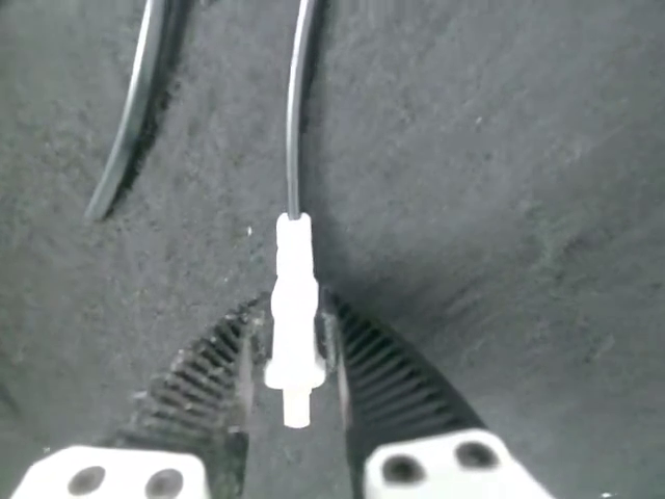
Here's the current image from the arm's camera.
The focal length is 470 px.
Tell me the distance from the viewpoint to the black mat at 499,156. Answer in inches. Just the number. 4.0
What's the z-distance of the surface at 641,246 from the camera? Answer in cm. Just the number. 11.0
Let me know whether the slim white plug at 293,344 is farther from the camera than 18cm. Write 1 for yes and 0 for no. 0
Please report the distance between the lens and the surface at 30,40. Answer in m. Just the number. 0.096
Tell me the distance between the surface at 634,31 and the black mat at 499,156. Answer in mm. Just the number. 33
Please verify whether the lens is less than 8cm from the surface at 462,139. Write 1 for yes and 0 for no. 0
